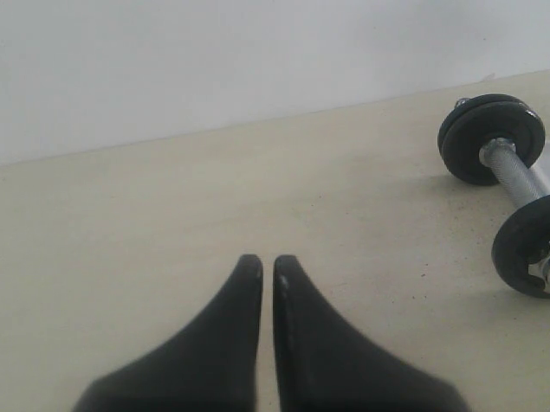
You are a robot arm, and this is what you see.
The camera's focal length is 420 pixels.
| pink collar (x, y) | pink collar not visible |
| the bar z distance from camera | 36 centimeters |
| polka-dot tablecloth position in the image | not in view |
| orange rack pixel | orange rack not visible |
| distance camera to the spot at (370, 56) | 62 centimeters |
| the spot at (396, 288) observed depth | 34 centimeters |
